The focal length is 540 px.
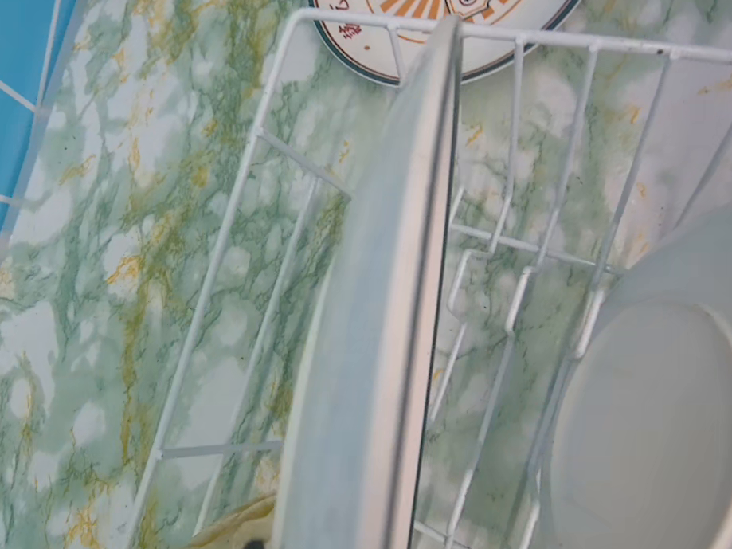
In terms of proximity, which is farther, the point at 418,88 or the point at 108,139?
the point at 108,139

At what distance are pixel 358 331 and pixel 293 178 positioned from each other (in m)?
0.296

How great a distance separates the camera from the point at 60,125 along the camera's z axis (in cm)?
42.7

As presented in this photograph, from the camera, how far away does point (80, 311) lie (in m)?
0.395

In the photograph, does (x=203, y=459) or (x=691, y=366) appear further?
(x=203, y=459)

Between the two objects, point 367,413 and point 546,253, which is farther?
point 546,253

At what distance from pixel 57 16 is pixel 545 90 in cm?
43.3

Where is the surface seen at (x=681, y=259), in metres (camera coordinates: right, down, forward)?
(0.112, -0.005, 0.214)

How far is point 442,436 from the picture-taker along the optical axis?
1.023ft

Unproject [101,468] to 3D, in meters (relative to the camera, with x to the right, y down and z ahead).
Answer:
(-0.194, 0.132, 0.371)

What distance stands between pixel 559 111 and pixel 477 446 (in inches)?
7.04

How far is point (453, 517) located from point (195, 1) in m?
0.384

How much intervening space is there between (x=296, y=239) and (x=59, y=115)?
0.260 metres

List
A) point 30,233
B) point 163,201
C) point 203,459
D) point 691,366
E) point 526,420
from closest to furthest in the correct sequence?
point 691,366 < point 526,420 < point 203,459 < point 163,201 < point 30,233

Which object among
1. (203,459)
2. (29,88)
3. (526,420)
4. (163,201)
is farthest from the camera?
(29,88)

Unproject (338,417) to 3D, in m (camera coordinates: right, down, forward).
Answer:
(-0.004, 0.018, 0.073)

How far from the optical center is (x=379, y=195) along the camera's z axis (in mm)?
80

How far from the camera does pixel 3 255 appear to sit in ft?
1.417

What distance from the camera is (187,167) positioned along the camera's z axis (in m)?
0.385

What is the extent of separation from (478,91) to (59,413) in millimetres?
368

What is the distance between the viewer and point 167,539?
0.350m

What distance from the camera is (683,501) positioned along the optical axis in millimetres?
173

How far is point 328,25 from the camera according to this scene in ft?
1.140
